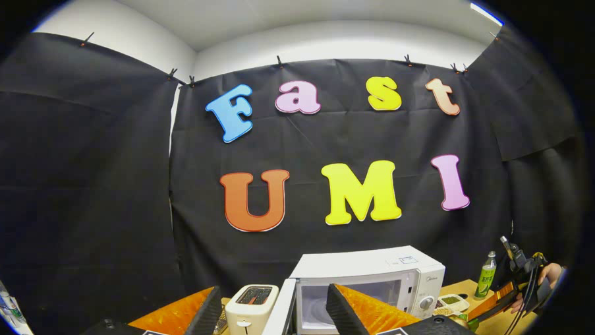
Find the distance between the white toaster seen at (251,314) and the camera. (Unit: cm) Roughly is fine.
36

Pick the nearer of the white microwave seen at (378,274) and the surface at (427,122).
white microwave seen at (378,274)

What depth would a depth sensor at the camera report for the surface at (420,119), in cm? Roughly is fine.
92

